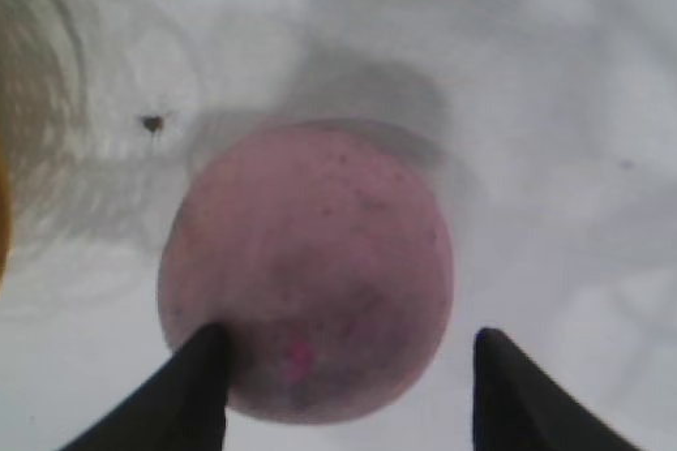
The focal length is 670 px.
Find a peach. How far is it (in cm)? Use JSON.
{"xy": [305, 265], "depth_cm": 11.8}
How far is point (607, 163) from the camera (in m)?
0.146
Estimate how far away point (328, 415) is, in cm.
12.8
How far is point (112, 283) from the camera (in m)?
0.177
